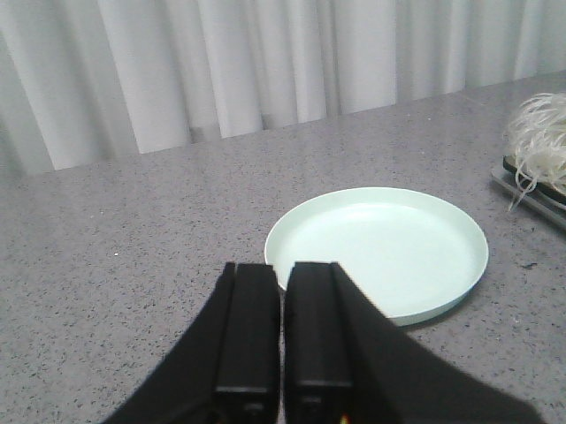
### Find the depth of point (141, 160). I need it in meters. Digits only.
0.67

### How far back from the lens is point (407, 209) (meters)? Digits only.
0.43

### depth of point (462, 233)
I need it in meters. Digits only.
0.38

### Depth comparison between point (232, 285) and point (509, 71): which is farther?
point (509, 71)

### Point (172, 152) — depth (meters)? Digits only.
0.68

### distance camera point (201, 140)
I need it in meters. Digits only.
0.73

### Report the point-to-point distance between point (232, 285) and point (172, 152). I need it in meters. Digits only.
0.61

